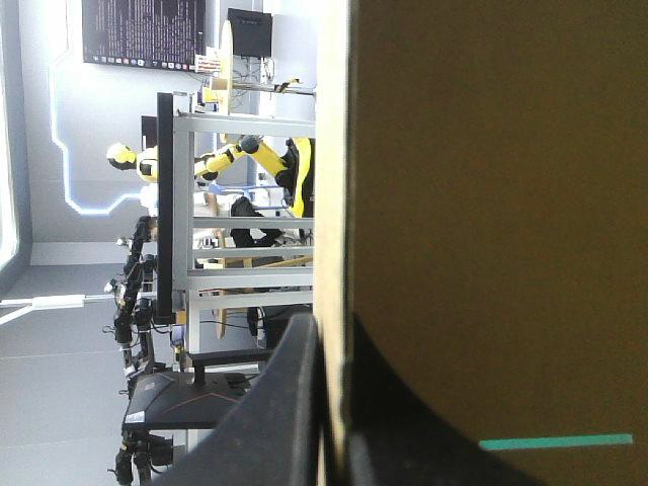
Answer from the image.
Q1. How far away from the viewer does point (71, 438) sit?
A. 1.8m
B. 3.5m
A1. B.

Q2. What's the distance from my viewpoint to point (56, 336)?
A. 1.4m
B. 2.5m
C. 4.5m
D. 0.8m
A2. C.

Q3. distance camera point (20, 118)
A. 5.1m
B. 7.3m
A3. A.

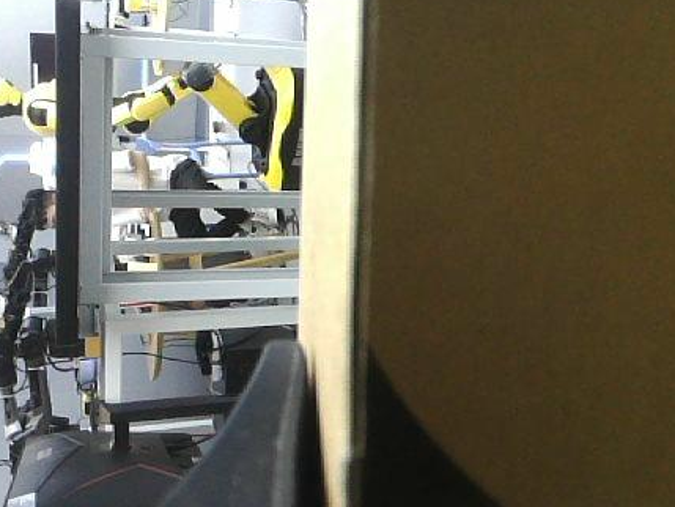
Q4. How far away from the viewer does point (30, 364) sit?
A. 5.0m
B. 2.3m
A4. B.

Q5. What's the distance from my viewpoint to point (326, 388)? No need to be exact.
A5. 0.1m

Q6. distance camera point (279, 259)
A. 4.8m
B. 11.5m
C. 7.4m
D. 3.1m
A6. D.

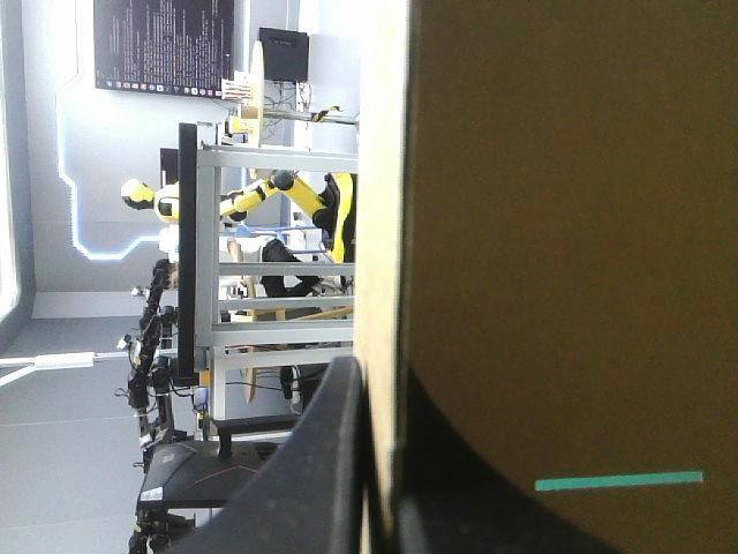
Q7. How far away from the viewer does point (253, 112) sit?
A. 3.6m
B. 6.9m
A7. A.

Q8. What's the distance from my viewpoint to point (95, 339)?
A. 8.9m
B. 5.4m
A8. B.

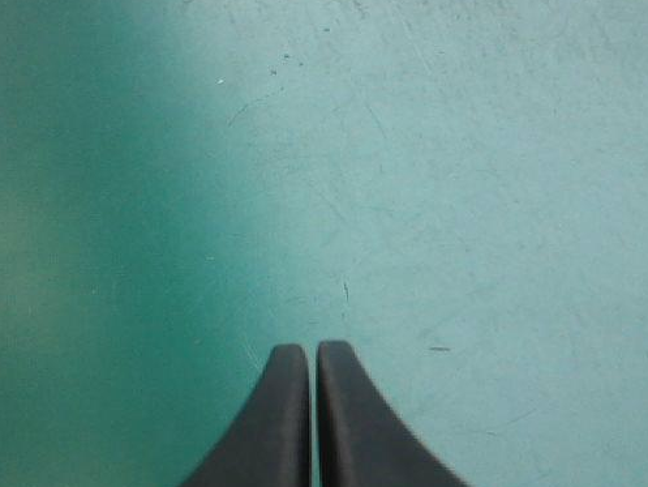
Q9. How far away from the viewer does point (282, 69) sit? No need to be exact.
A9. 0.4m

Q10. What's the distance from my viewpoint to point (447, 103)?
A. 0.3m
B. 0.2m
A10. A.

